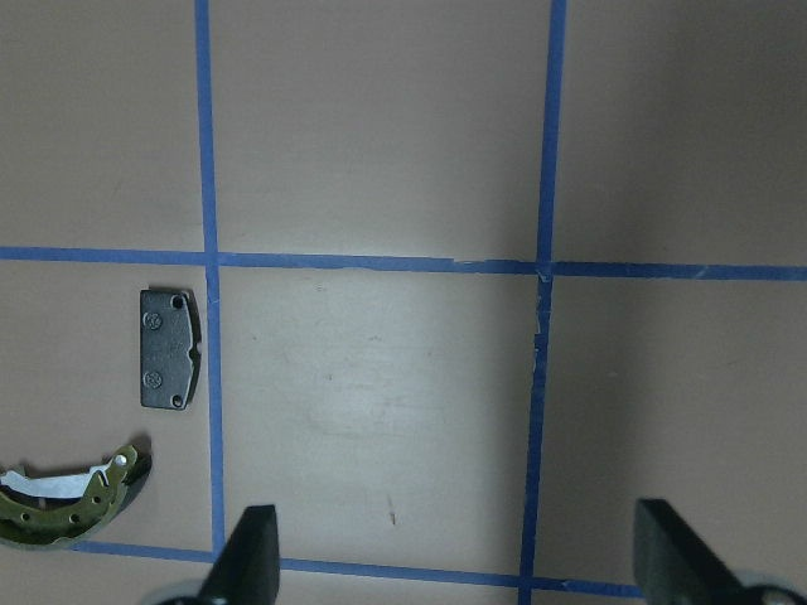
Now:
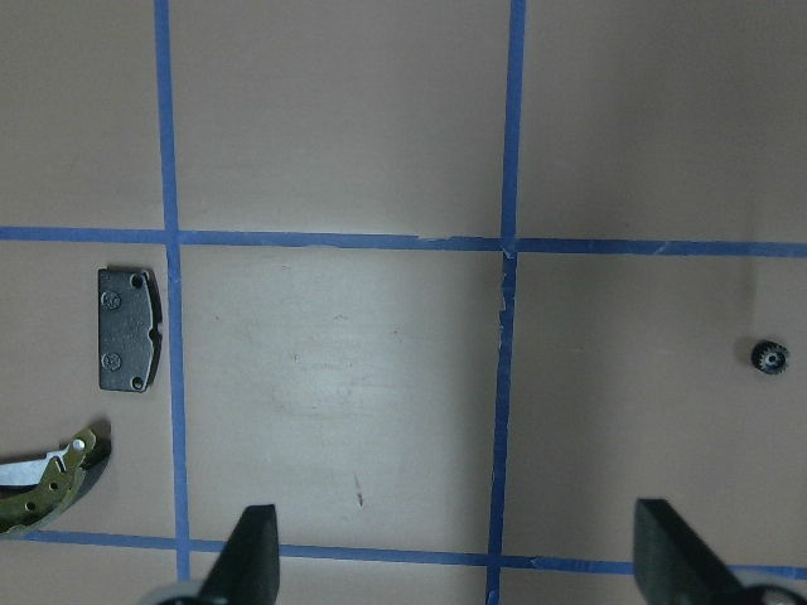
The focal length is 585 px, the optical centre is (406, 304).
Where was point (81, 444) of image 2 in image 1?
[123, 459]
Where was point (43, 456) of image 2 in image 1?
[87, 471]
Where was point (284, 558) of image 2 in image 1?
[318, 574]
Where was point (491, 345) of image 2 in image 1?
[525, 368]
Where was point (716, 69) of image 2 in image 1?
[759, 92]
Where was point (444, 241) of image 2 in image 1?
[479, 264]
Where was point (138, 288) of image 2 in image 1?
[178, 308]
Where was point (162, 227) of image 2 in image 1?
[202, 249]
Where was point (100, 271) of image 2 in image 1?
[142, 292]
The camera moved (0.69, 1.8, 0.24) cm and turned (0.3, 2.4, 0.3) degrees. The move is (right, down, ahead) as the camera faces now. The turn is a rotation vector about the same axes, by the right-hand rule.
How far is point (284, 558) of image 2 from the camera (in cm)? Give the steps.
Match in image 1: (318, 574)
Lens distortion: small
With the camera's turn undone = (318, 574) rotated by (-0.3, -2.4, -0.3) degrees = (294, 580)
Disparity in y = 580 − 558 = 22 px
Pixels from centre = 580 − 304 = 276 px
Depth = (focal length × move down − pixels from centre × move ahead) ÷ disparity = (585 × 1.8 − 276 × 0.24) ÷ 22 = (1053 − 66.24) ÷ 22 = 986.76 ÷ 22 = 44.9 cm
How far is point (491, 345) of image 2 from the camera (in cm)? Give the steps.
Match in image 1: (525, 368)
Lens distortion: small
With the camera's turn undone = (525, 368) rotated by (-0.3, -2.4, -0.3) degrees = (500, 370)
Disparity in y = 370 − 345 = 25 px
Pixels from centre = 370 − 304 = 66 px
Depth = (focal length × move down − pixels from centre × move ahead) ÷ disparity = (585 × 1.8 − 66 × 0.24) ÷ 25 = (1053 − 15.84) ÷ 25 = 1037.16 ÷ 25 = 41.5 cm
